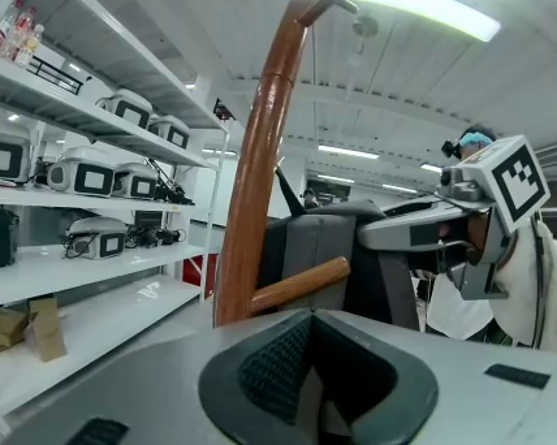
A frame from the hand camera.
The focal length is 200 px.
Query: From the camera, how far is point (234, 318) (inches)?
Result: Roughly 6.0 in from the viewpoint.
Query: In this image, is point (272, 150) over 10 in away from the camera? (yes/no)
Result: No.
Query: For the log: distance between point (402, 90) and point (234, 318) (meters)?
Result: 2.911 m
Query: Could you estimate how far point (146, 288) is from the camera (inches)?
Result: The depth is 68.8 in.
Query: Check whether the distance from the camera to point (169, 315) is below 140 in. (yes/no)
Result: Yes.
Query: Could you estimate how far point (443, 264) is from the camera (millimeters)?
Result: It's about 174 mm away.
